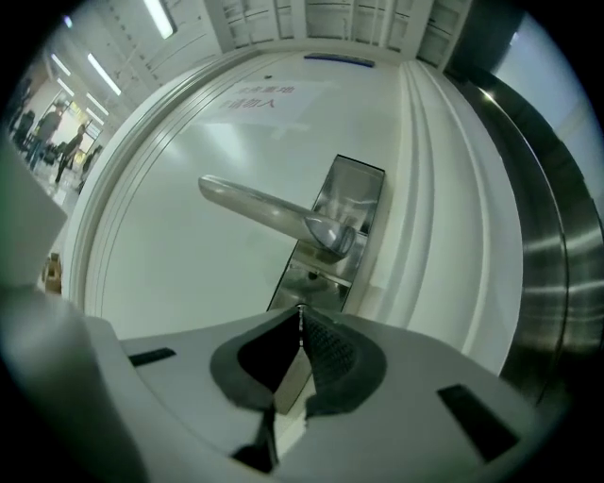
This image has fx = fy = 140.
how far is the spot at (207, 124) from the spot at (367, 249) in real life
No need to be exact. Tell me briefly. That's roughly 416 mm.
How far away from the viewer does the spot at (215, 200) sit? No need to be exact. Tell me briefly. Depth: 104 mm.
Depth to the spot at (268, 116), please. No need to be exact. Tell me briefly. It's roughly 218 mm from the lens.
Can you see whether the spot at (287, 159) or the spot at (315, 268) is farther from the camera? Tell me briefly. I'd go with the spot at (287, 159).
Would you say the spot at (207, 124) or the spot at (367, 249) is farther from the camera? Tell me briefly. The spot at (207, 124) is the farther one.
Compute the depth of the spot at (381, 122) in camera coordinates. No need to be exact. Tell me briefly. Maybe 194 mm.
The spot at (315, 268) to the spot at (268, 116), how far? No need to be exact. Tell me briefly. About 286 mm.
